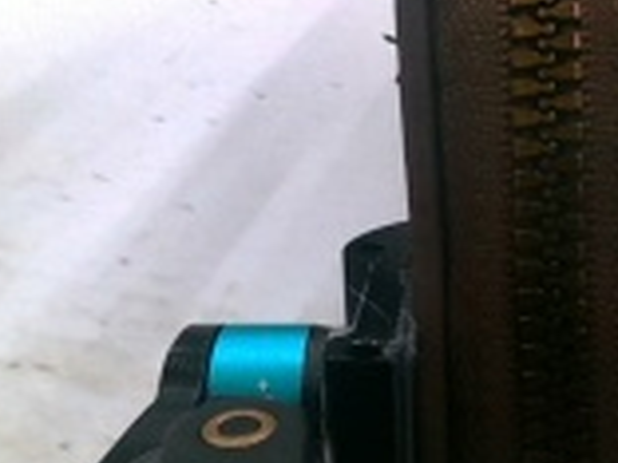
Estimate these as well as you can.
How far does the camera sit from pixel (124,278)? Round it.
I'd say 0.27 meters.

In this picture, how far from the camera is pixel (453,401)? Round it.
0.09 meters from the camera.

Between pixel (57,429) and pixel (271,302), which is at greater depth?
Pixel (271,302) lies farther out.

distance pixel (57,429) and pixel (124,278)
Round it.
Roughly 0.06 meters.

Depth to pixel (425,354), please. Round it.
It's about 0.08 meters away.

